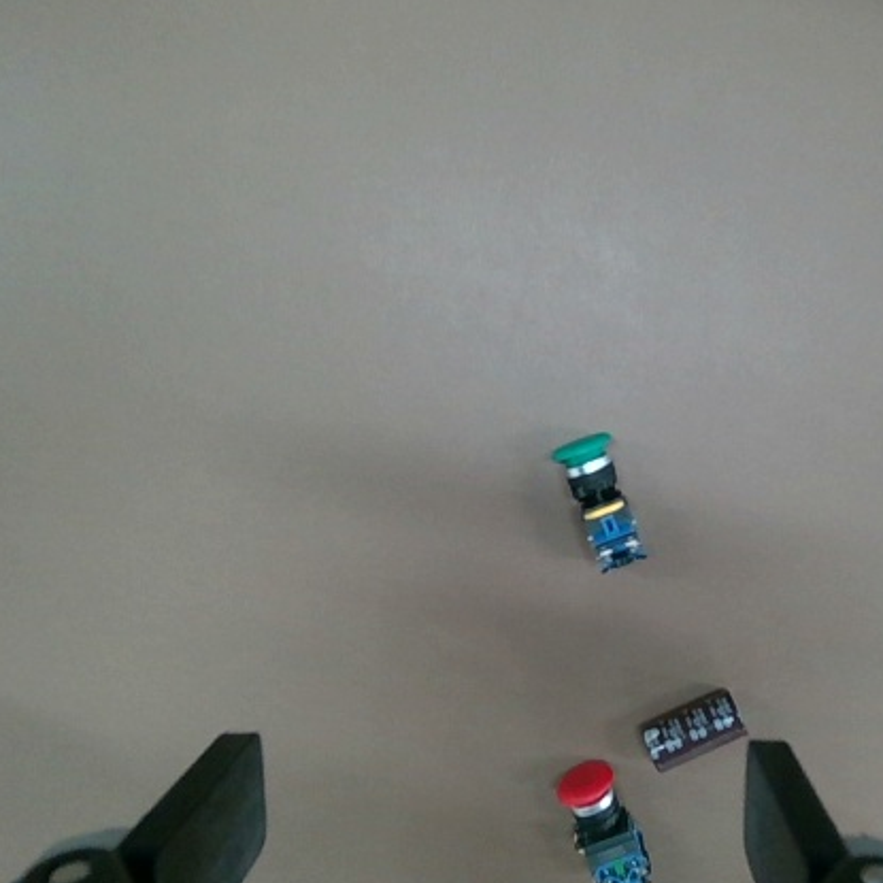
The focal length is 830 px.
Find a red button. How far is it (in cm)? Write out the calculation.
Position in the image: (588, 781)
Edges: (566, 804), (606, 765)
Size in pixels = √((606 - 566)² + (804 - 765)²) = 56 px
Real size ≈ 3.4 cm
Depth = focal length · real size / size in pixels = 830 · 3.4 / 56 = 50.4 cm
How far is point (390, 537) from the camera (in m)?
0.520
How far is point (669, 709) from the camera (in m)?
0.533
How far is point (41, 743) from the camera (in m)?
0.535
